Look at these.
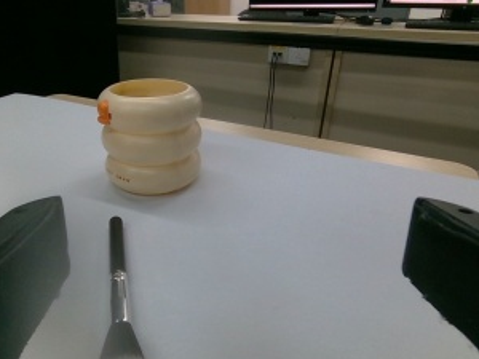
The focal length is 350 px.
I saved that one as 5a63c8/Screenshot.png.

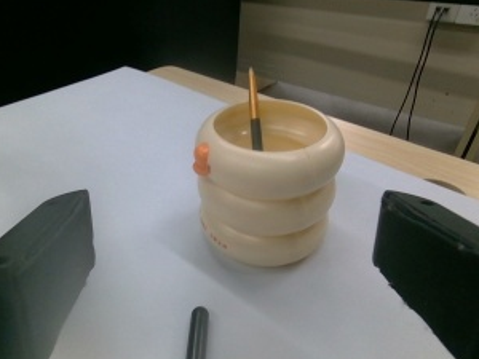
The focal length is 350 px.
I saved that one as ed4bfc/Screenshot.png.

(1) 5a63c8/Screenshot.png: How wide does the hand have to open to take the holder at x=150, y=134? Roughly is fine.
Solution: 0.09 m
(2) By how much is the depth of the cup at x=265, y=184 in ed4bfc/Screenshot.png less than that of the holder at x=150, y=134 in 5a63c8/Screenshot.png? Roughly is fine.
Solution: 0.11 m
